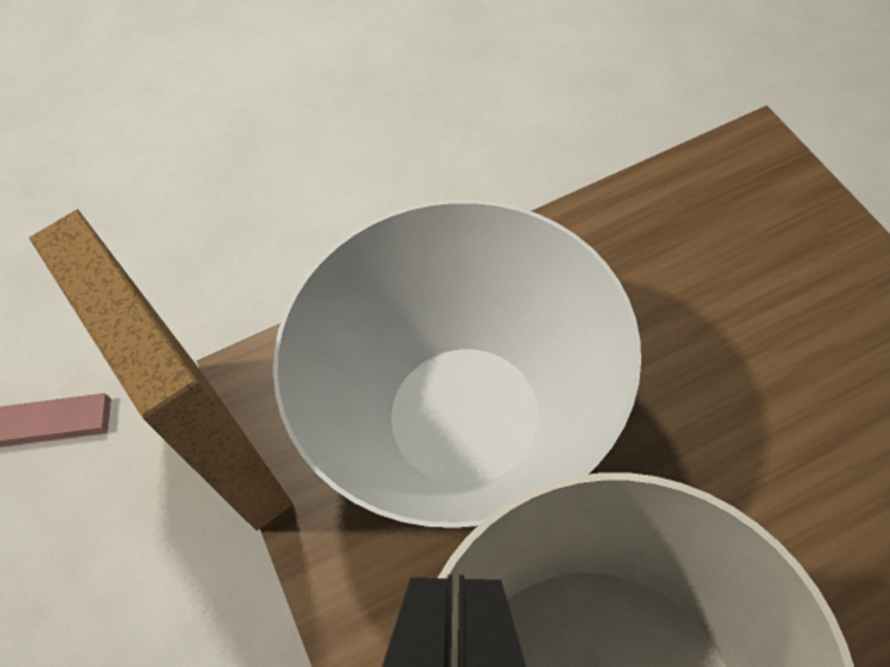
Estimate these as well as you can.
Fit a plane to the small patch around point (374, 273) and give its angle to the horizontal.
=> About 62 degrees
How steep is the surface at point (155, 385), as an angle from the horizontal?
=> About 0 degrees
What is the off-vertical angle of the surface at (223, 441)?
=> About 0 degrees
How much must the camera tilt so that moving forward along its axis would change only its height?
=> About 29 degrees
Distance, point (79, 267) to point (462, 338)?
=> About 14.0 cm
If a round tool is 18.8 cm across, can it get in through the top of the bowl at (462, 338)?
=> No
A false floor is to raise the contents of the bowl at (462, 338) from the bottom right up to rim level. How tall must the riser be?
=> About 5.4 cm
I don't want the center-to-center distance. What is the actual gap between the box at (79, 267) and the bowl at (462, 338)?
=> About 1.3 cm
